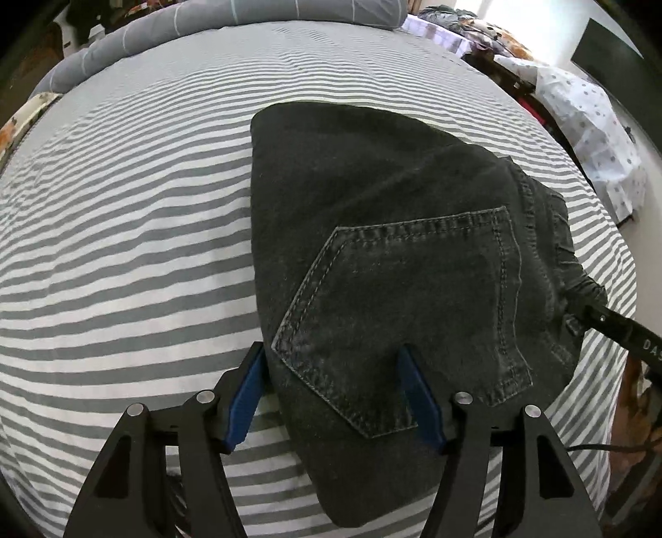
The distance between the lens and pixel (x=235, y=264) is 0.141 metres.
Pixel (x=171, y=398) appears at a camera distance of 0.104 metres.
Between pixel (x=391, y=481) and pixel (x=237, y=142), the object deeper in the scene is pixel (x=237, y=142).
The distance between the lens and pixel (x=372, y=250) is 0.122 metres.
Going straight from pixel (x=372, y=250) to pixel (x=235, y=264) covers 0.078 metres.
In the real scene, pixel (x=391, y=481) and pixel (x=410, y=325) are separated by 0.080 metres, point to point.
